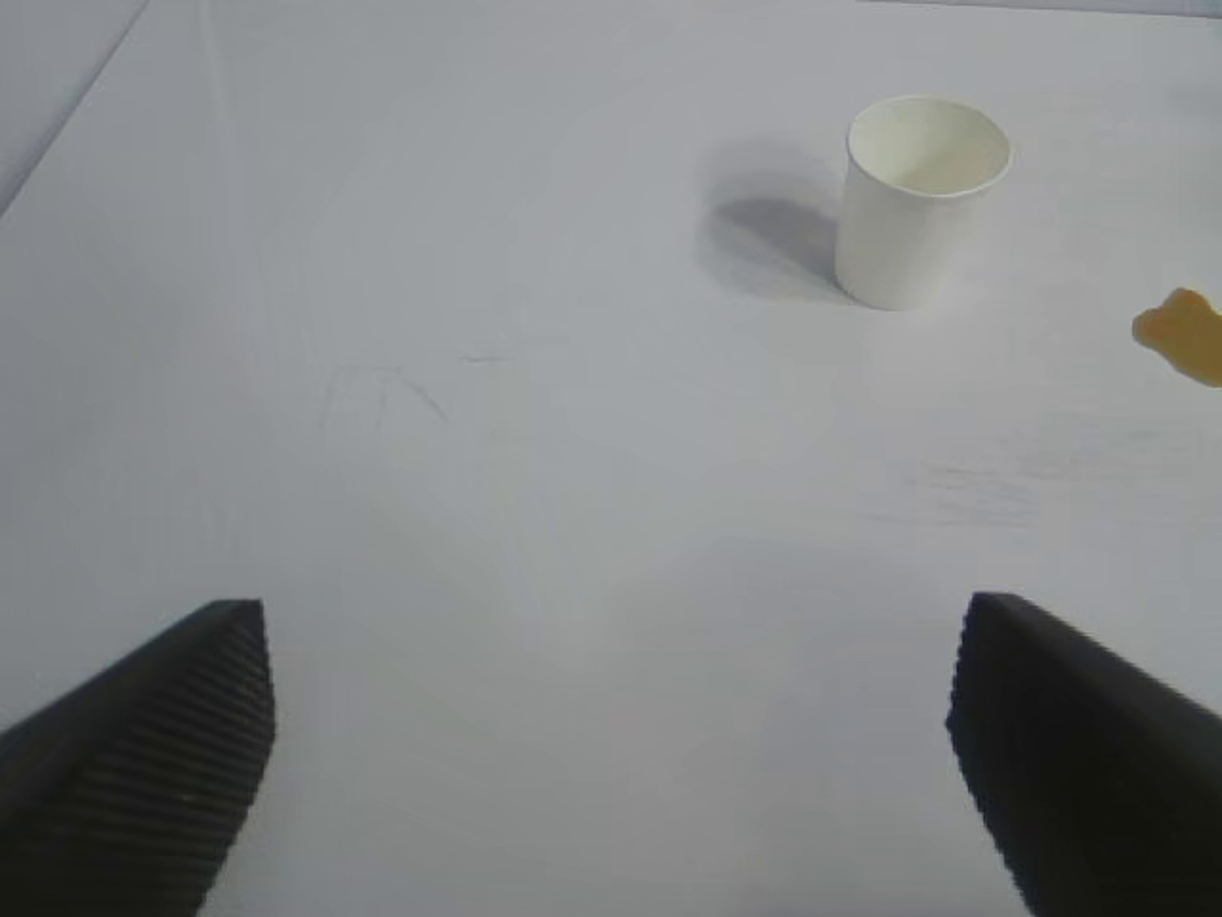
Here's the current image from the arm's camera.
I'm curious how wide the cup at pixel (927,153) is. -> 0.066 m
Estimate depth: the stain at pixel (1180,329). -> 0.498 m
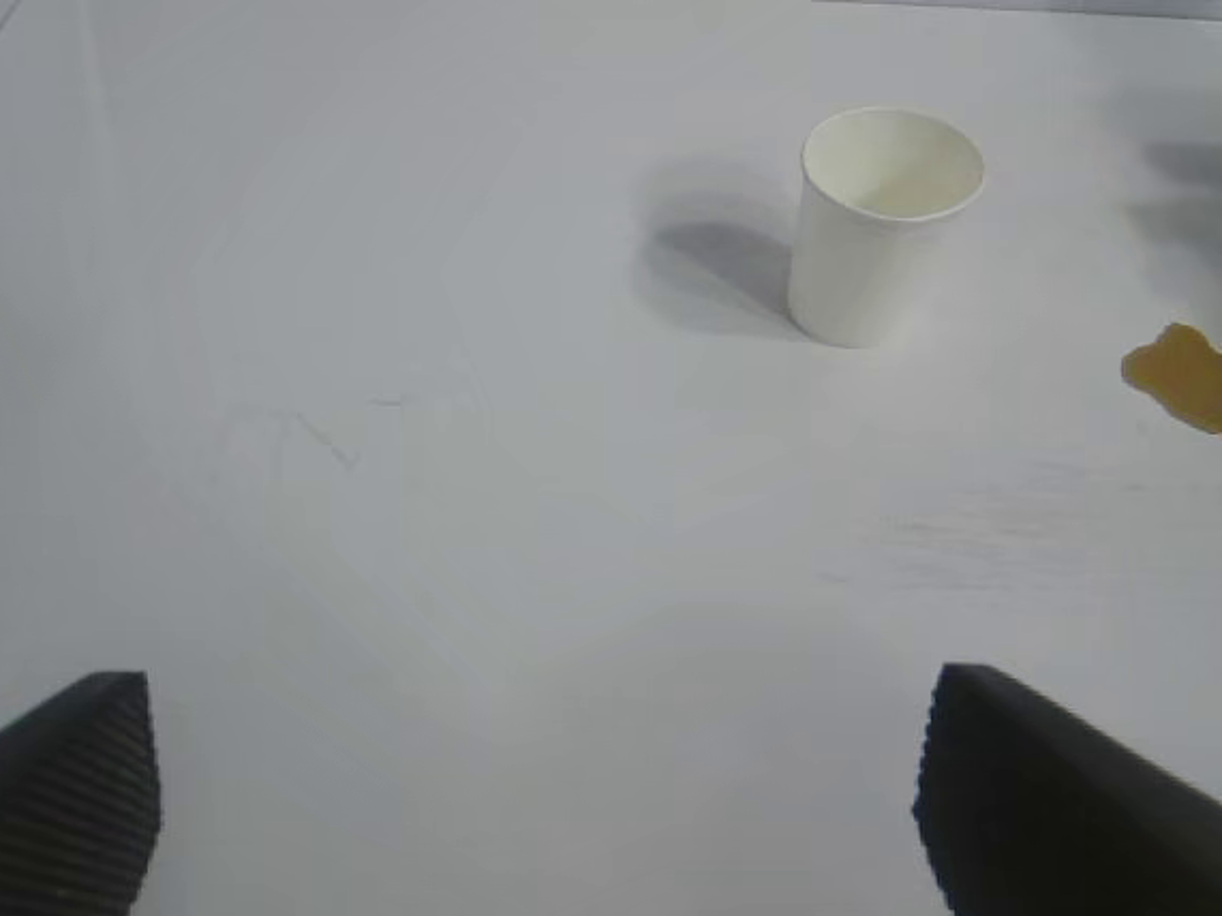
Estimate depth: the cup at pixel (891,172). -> 0.499 m
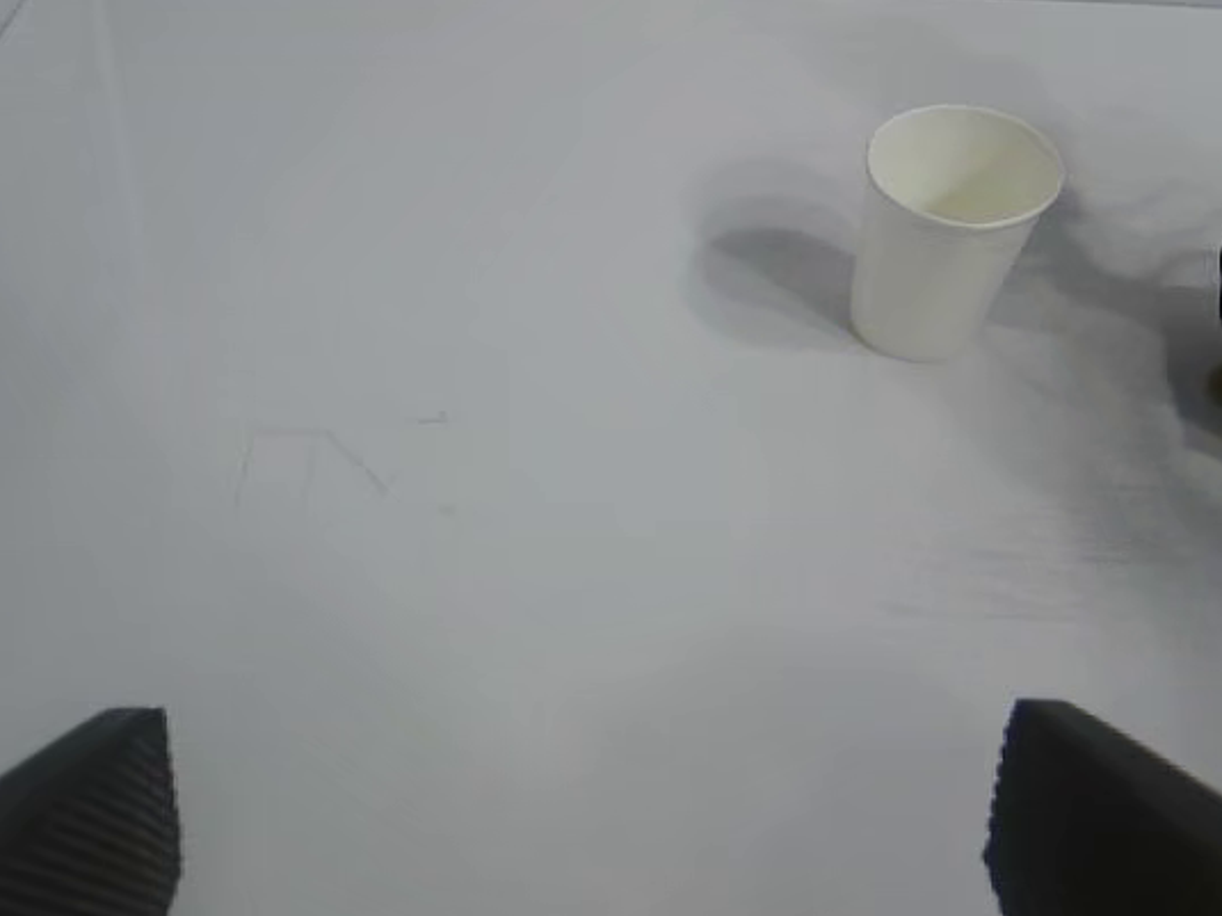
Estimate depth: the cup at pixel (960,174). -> 0.499 m
